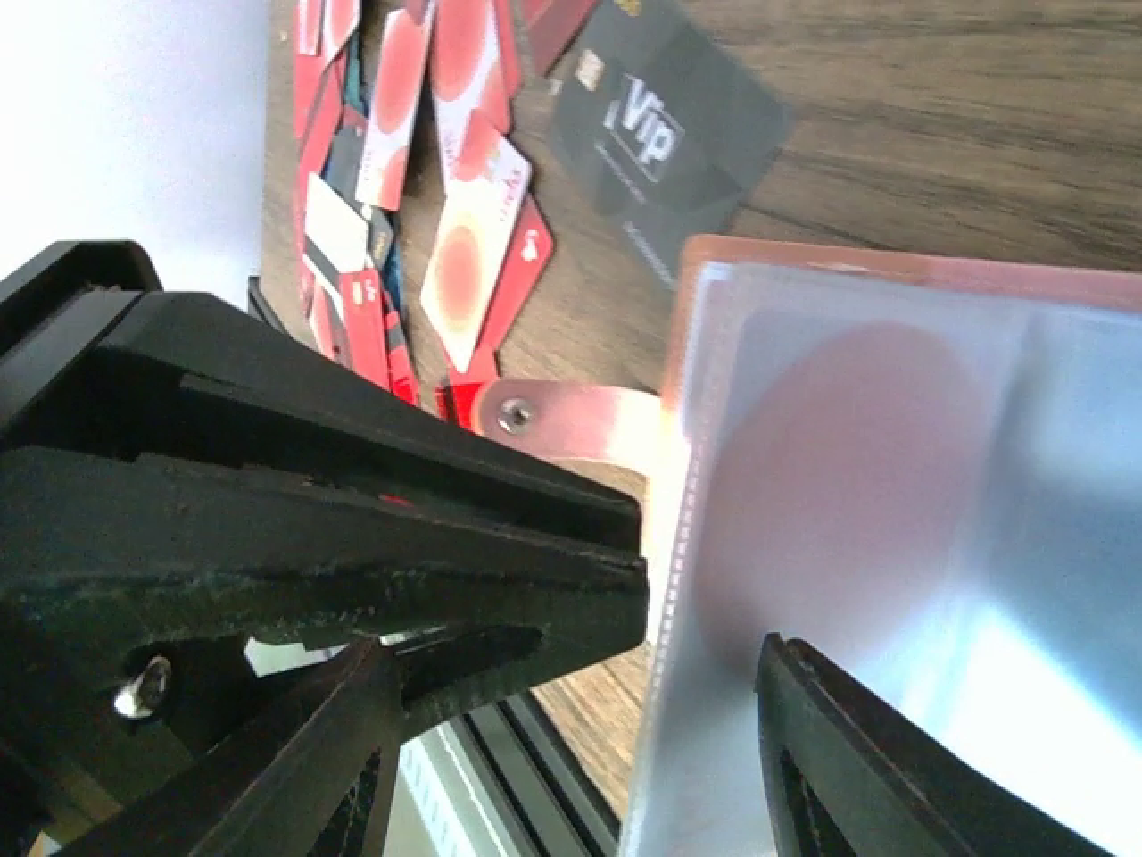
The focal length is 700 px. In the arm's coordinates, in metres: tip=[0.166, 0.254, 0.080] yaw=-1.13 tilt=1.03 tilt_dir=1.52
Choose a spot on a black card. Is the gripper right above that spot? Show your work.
Black card: at (668, 133)
Spot straight below the gripper: (579, 679)
Offset right in the image ≈ -0.057 m (as if seen from straight overhead; perspective puts the point's pixel right of the landing spot)
Offset up in the image ≈ 0.107 m
Image right, in the arm's axes = (cos(yaw), sin(yaw)) = (cos(-1.13), sin(-1.13)) = (0.427, -0.904)
Image up, in the arm's axes = (-sin(yaw), cos(yaw)) = (0.904, 0.427)
Move = offset right * image right + offset up * image up = -0.057 * (0.427, -0.904) + 0.107 * (0.904, 0.427) = (0.072, 0.097) m
Target = tip + move = (0.166, 0.254) + (0.072, 0.097) = (0.238, 0.351) m
Distance to move = sqrt(0.072^2 + 0.097^2) = 0.121 m
Lined up (within 0.02 m)? 0.121 >= 0.02, so no
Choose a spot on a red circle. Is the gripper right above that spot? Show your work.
Red circle: at (466, 45)
Spot straight below the gripper: (579, 679)
Offset right in the image ≈ -0.166 m
Offset up in the image ≈ 0.176 m
Image right, in the arm's axes = (cos(yaw), sin(yaw)) = (cos(-1.13), sin(-1.13)) = (0.427, -0.904)
Image up, in the arm's axes = (-sin(yaw), cos(yaw)) = (0.904, 0.427)
Move = offset right * image right + offset up * image up = -0.166 * (0.427, -0.904) + 0.176 * (0.904, 0.427) = (0.088, 0.225) m
Target = tip + move = (0.166, 0.254) + (0.088, 0.225) = (0.254, 0.479) m
Distance to move = sqrt(0.088^2 + 0.225^2) = 0.242 m
Lined up (within 0.02 m)? 0.242 >= 0.02, so no
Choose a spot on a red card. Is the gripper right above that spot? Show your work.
Red card: at (363, 302)
Spot straight below the gripper: (579, 679)
Offset right in the image ≈ -0.273 m
Offset up in the image ≈ 0.092 m
Image right, in the arm's axes = (cos(yaw), sin(yaw)) = (cos(-1.13), sin(-1.13)) = (0.427, -0.904)
Image up, in the arm's axes = (-sin(yaw), cos(yaw)) = (0.904, 0.427)
Move = offset right * image right + offset up * image up = -0.273 * (0.427, -0.904) + 0.092 * (0.904, 0.427) = (-0.033, 0.286) m
Target = tip + move = (0.166, 0.254) + (-0.033, 0.286) = (0.133, 0.540) m
Distance to move = sqrt((-0.033)^2 + 0.286^2) = 0.288 m
Lined up (within 0.02 m)? 0.288 >= 0.02, so no
